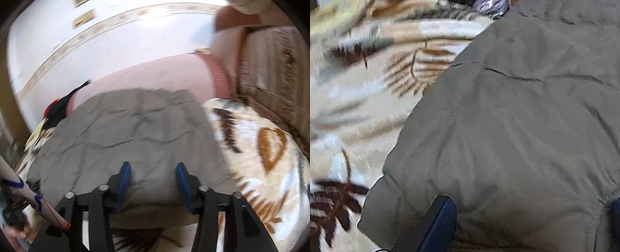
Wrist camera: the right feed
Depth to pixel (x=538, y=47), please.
Maybe 182 millimetres.
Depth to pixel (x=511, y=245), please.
Maybe 105 millimetres.
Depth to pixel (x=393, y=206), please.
Maybe 135 millimetres.
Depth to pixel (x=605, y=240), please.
Maybe 91 millimetres.
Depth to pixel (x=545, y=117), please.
Maybe 137 millimetres.
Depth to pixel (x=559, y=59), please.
Maybe 167 millimetres.
